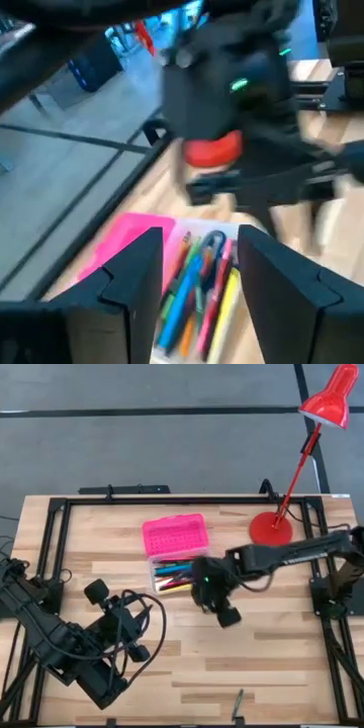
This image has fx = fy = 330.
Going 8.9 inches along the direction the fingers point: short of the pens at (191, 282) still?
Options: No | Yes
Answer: Yes
